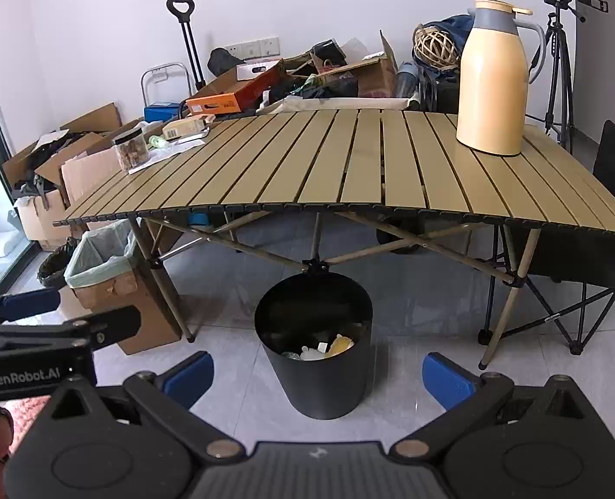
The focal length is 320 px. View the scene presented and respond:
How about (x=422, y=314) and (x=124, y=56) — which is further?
(x=124, y=56)

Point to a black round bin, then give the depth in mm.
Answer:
[314, 364], 496 mm

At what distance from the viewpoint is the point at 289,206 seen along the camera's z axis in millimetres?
442

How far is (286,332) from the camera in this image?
2.335 feet

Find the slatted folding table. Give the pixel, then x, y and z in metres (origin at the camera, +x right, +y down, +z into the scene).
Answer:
(361, 175), at (0.085, -0.118, 0.493)

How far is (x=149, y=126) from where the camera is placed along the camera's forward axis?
3.914 feet

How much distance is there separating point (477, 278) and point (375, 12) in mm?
1160

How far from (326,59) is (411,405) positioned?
4.005 ft

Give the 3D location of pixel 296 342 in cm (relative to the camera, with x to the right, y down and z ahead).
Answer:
(-2.8, 22.6, 75.9)

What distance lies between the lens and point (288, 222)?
1333 millimetres

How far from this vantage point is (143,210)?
20.04 inches

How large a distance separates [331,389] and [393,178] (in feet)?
1.298

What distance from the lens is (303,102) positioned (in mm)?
901

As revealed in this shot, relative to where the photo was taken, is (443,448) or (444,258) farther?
(444,258)

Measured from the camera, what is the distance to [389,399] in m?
0.682

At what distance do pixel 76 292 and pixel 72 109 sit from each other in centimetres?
159.1

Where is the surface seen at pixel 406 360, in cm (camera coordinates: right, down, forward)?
(25.3, 28.2, 76.1)

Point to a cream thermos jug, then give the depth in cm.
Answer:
[493,76], 44.7 cm

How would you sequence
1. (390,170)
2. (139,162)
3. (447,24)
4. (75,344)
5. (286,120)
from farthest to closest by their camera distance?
(447,24)
(286,120)
(139,162)
(390,170)
(75,344)

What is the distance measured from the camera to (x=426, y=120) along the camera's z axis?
0.727 m
